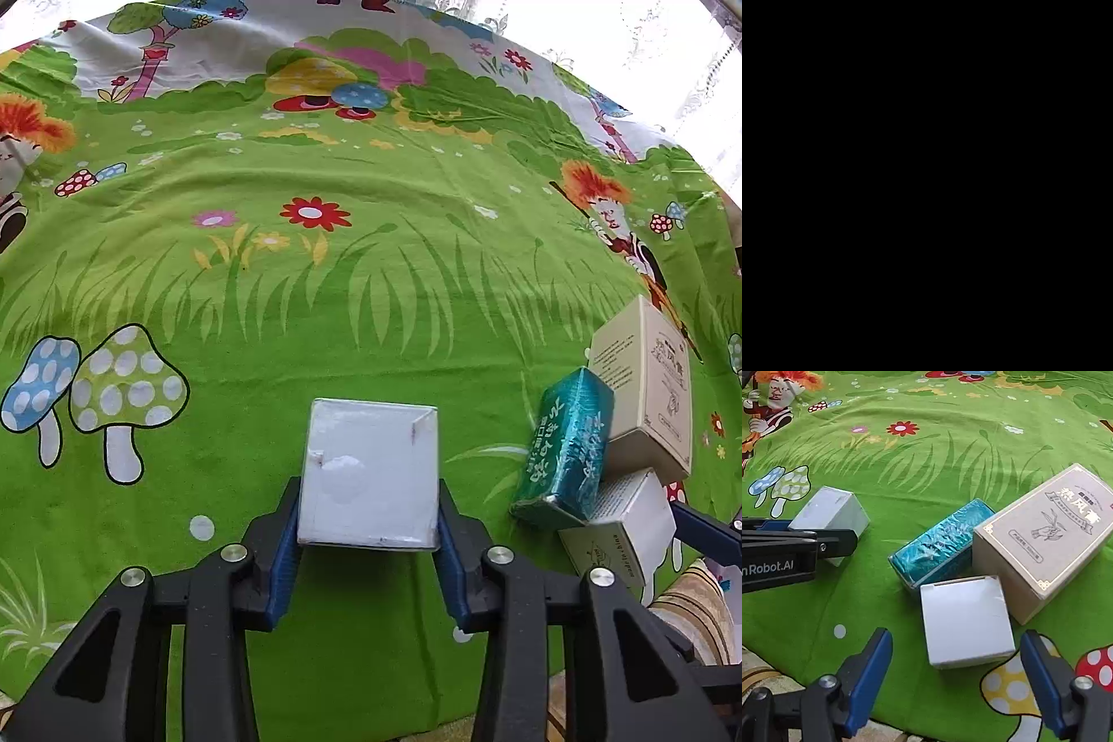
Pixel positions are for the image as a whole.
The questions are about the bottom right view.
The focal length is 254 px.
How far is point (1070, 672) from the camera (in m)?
0.08
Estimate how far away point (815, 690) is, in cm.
6.5
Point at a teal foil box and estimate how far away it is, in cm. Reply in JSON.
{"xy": [941, 547], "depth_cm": 14.5}
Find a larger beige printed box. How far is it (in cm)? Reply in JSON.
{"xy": [1052, 532], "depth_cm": 12.6}
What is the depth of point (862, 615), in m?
0.16
